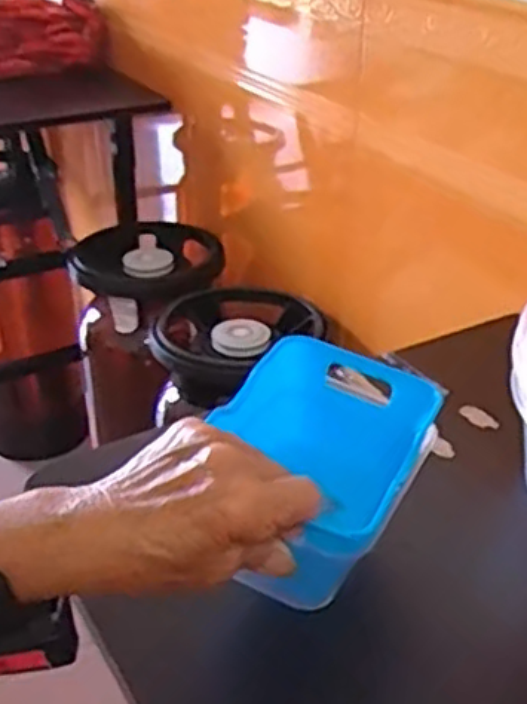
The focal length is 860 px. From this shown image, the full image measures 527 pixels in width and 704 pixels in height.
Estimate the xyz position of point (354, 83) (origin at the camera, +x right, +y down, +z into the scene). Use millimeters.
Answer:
(170, -501, 1635)

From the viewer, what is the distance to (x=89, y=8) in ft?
5.071

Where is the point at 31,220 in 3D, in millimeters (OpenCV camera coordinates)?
(-418, -234, 1559)

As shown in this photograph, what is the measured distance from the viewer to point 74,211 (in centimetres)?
248.2

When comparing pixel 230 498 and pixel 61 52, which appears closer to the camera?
pixel 230 498

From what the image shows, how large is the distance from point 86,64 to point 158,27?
14.5 cm

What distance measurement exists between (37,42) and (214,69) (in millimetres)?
319

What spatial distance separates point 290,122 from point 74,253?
0.575 meters

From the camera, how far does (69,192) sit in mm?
2429

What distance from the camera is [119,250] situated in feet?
4.473

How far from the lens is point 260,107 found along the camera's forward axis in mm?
1673

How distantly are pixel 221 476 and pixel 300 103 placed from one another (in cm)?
141.3

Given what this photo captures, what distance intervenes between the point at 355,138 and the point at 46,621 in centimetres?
141.7

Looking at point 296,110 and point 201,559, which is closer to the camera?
point 201,559

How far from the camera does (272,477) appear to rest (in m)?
0.380

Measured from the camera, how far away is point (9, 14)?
1.469 m

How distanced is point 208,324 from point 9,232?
581 millimetres

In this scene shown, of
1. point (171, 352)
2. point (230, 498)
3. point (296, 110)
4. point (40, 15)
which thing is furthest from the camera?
point (296, 110)

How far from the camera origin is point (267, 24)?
1595mm

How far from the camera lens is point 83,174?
93.56 inches

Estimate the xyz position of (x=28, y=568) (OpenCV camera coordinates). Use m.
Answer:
(-0.096, 0.088, 0.345)

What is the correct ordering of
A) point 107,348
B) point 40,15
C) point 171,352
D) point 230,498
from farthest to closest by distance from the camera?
point 40,15 > point 107,348 > point 171,352 > point 230,498

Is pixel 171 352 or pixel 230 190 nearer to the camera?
pixel 171 352
